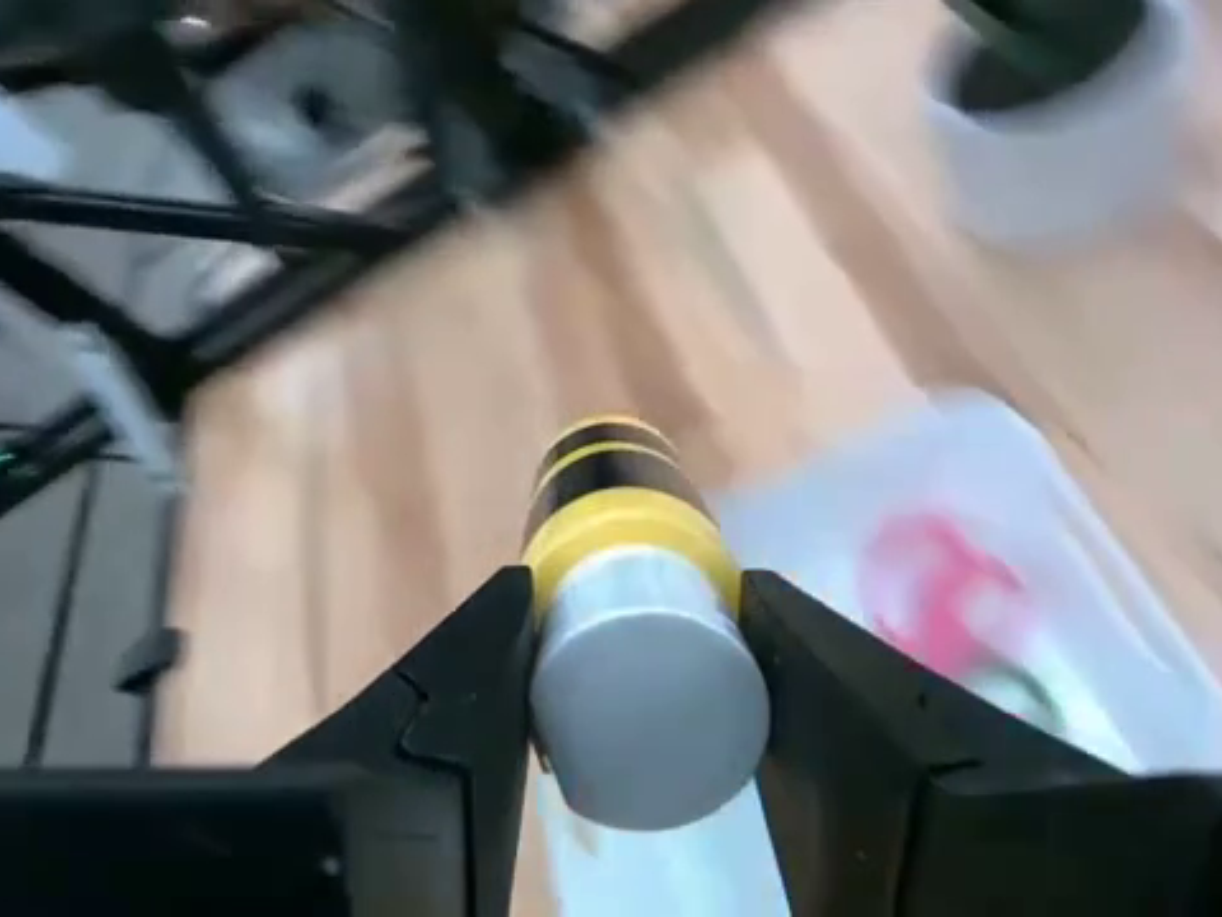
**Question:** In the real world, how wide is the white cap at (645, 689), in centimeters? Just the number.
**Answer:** 2.4

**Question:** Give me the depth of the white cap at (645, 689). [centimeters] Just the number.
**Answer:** 8.7

